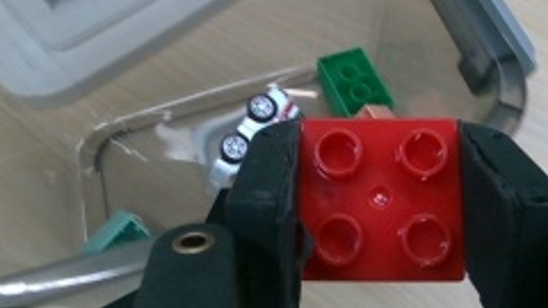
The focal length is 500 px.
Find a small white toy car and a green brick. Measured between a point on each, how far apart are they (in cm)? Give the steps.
Small white toy car: pixel (272, 108), depth: about 27.8 cm
Green brick: pixel (355, 87), depth: about 31.2 cm
Offset in the image plane: about 4.9 cm
Depth offset = 31.2 - 27.8 = 3.4 cm
Straight-line distance = sqrt(offset in the image plane^2 + depth offset^2) = sqrt(4.9^2 + 3.4^2) = 6.0 cm
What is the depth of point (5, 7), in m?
0.240
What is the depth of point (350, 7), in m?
0.311
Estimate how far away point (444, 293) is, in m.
0.276
